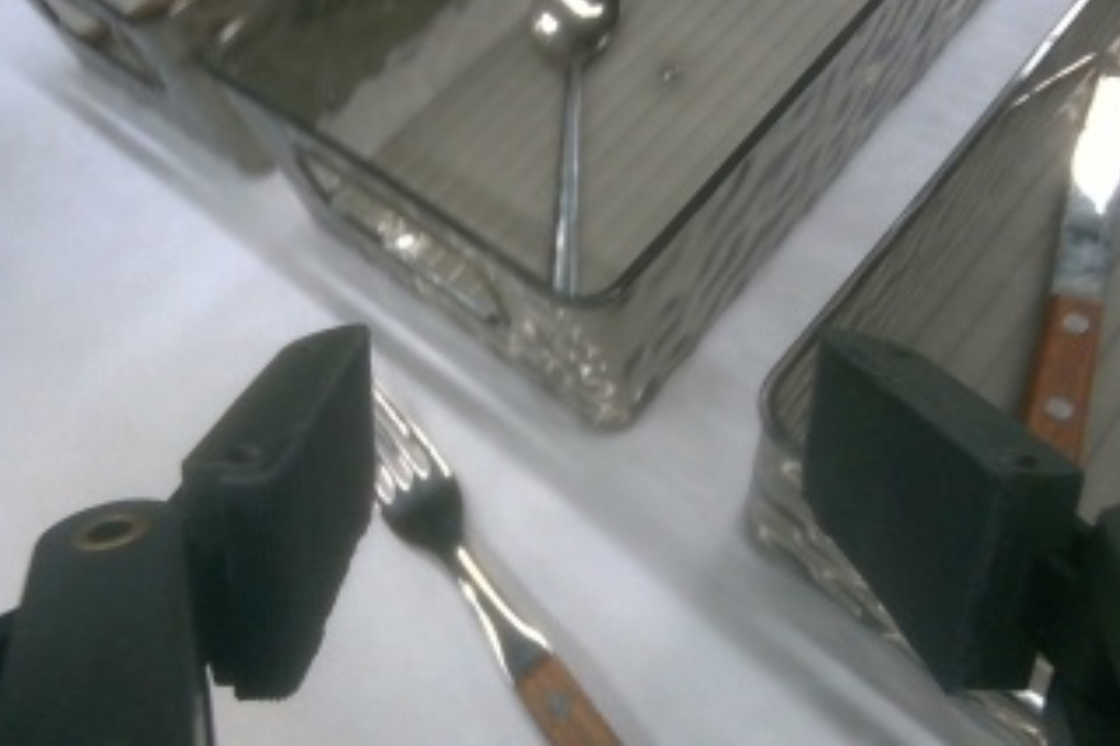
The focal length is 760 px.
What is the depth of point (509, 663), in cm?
20.0
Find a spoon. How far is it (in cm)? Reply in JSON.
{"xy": [575, 1], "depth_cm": 29.1}
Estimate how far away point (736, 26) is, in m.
0.297
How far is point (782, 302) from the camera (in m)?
0.236
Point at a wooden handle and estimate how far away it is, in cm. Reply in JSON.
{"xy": [1065, 362], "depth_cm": 20.0}
